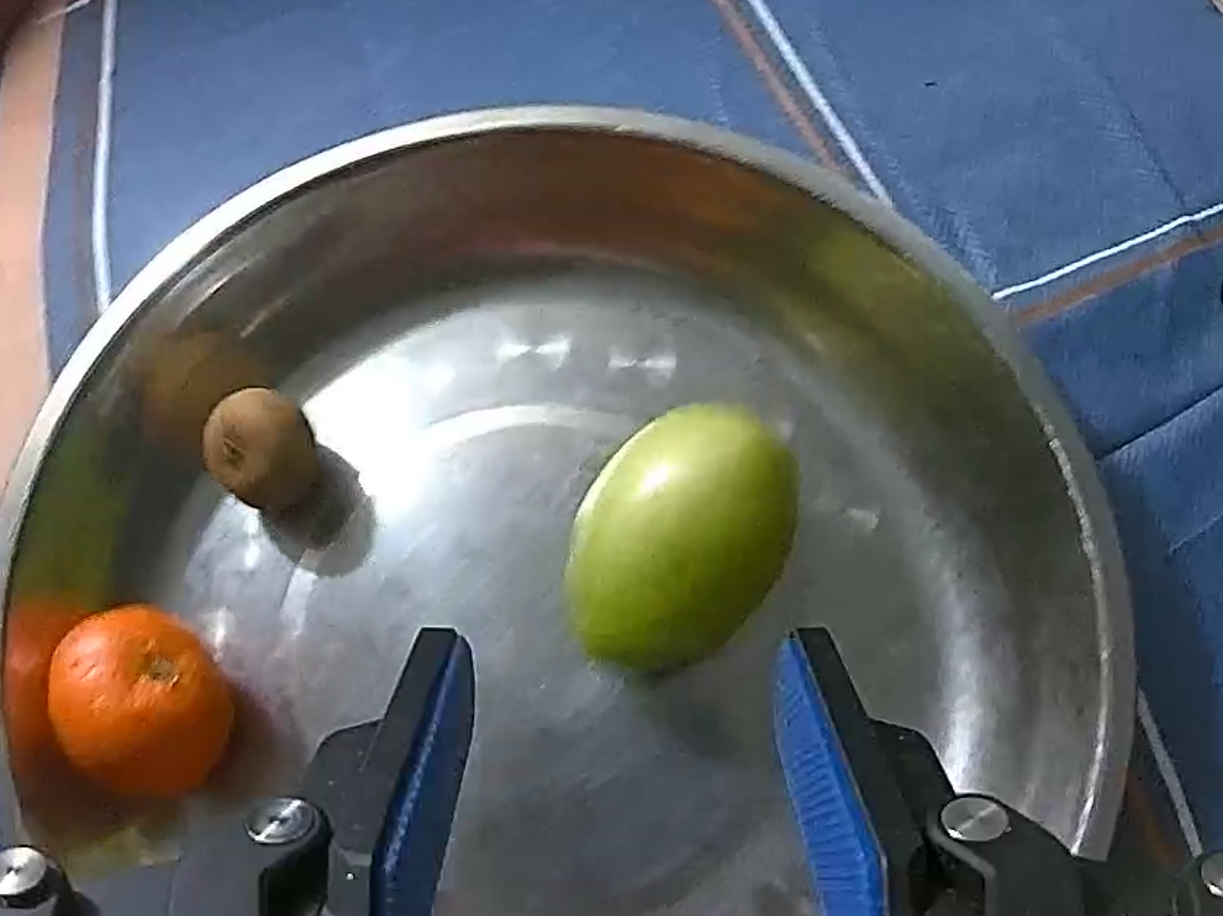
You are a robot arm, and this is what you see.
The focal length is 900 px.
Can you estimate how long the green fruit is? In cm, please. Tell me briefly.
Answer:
5.8 centimeters or so.
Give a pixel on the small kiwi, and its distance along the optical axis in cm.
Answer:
(260, 445), 17.9 centimeters
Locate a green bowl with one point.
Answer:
The camera can't see the green bowl from here.
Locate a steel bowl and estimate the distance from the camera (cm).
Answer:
(987, 371), 17.4 centimeters
